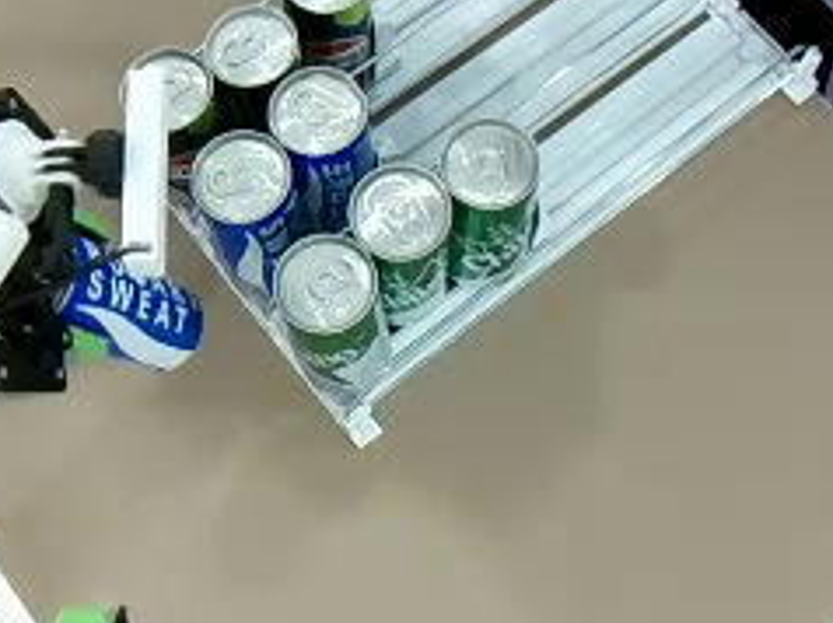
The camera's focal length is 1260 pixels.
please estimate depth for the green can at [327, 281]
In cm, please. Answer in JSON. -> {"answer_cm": 61.7}
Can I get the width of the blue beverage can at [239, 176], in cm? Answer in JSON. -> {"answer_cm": 4.6}
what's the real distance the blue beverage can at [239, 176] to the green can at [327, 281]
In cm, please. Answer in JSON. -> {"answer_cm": 7.3}
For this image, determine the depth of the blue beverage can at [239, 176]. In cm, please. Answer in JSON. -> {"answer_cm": 63.3}
